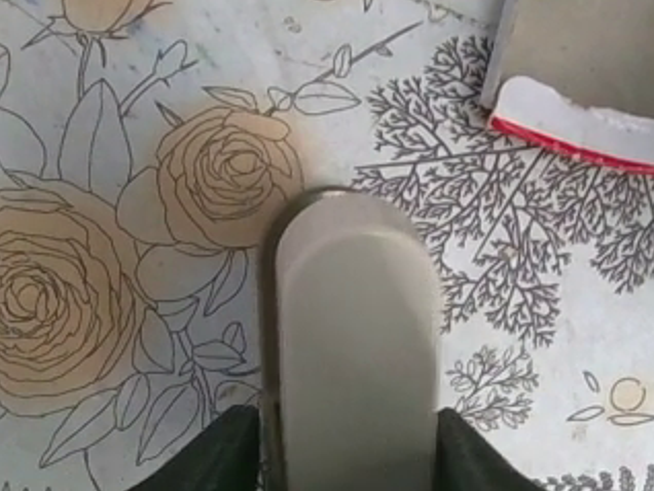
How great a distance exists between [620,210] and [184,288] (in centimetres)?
8.6

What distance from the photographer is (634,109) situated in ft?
0.511

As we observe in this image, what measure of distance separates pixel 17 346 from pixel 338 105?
0.073 m

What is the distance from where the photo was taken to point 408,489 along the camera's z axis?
0.122 meters

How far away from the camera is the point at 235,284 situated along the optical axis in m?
0.149

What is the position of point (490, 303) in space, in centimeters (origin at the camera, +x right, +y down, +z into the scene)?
(3.2, 1.1, 15.5)

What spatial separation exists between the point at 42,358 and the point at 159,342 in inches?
0.83

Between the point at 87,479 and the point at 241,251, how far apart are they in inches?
2.01

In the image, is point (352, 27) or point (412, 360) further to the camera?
point (352, 27)

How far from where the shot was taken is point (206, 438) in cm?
12.3

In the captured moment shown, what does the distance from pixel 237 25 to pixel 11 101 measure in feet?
0.137

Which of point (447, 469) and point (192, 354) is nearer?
point (447, 469)

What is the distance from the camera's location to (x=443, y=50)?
0.502 ft

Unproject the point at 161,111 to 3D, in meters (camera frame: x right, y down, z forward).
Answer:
(-0.030, -0.024, 0.147)

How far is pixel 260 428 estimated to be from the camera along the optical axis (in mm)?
147

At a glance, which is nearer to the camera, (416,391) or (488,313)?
(416,391)

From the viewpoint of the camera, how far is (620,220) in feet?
0.517

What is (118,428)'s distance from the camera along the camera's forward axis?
5.78 inches

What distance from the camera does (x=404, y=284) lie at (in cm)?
11.2

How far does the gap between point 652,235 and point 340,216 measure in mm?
78

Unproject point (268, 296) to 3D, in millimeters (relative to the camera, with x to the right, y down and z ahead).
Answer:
(-11, 10, 150)
